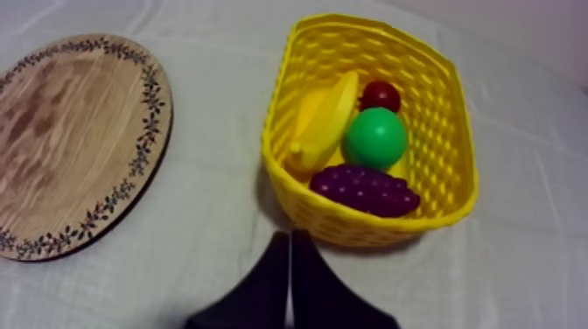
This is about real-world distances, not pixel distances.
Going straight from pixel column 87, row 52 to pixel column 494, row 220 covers 55 centimetres.
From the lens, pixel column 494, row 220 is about 36 centimetres away.
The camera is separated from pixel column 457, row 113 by 31 centimetres.
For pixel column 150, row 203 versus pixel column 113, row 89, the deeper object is pixel column 113, row 89.
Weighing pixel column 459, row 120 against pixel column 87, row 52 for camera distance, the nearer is pixel column 459, row 120.
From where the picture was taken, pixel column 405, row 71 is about 36 centimetres away.
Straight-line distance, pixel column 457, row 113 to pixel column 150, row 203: 31 centimetres.
